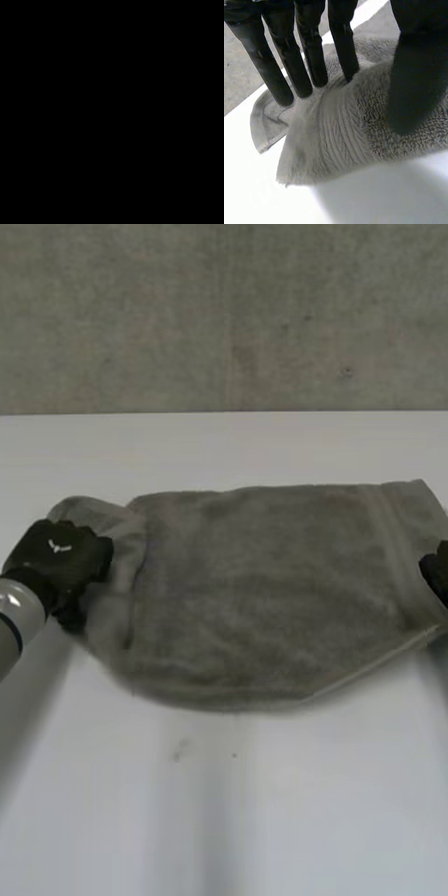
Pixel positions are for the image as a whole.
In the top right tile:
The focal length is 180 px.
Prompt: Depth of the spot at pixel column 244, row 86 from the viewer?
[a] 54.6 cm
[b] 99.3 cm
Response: [a]

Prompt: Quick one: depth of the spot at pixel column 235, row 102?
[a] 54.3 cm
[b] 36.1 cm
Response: [a]

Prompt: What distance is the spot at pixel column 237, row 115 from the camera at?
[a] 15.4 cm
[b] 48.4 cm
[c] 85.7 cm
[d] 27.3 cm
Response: [b]

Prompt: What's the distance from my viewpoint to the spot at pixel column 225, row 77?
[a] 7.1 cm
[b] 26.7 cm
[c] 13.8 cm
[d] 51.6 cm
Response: [d]

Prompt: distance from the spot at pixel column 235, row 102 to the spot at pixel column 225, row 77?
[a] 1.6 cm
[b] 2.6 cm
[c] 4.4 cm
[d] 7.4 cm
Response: [d]

